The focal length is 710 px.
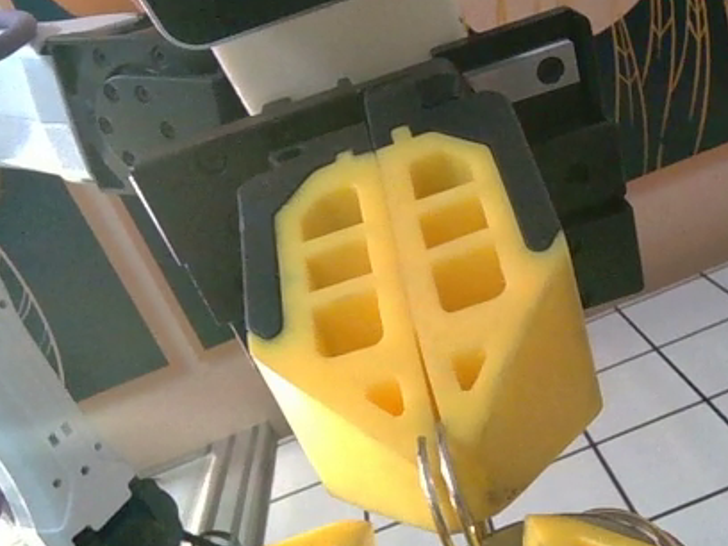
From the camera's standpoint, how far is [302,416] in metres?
0.11

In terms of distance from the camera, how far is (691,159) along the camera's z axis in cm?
75.8

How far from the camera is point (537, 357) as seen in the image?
0.10 m

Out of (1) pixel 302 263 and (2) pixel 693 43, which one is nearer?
(1) pixel 302 263

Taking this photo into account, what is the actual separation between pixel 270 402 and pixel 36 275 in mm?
284

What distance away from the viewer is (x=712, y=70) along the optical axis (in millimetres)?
729

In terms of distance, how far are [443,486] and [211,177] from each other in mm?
87

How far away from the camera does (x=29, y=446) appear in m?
0.45

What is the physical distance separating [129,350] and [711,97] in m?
0.70

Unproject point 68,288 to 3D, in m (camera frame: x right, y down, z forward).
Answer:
(-0.313, 0.017, 0.785)

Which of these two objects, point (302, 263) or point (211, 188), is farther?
point (211, 188)

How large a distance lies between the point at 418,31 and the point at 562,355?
83mm

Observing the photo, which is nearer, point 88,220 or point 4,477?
point 4,477

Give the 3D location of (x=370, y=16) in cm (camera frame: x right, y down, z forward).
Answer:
(0.2, -5.3, 14.9)

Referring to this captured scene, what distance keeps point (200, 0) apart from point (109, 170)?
159 mm

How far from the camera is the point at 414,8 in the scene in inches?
5.87

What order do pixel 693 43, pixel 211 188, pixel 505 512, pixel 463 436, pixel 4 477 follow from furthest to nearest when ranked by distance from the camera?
pixel 693 43, pixel 505 512, pixel 4 477, pixel 211 188, pixel 463 436

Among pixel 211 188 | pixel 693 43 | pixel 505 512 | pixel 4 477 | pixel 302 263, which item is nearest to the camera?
pixel 302 263

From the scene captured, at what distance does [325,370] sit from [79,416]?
0.43 m

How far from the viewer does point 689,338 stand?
0.64m

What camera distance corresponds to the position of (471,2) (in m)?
0.71

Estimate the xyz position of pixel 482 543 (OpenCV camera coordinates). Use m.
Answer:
(0.016, 0.036, 0.091)

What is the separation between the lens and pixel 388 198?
118 mm
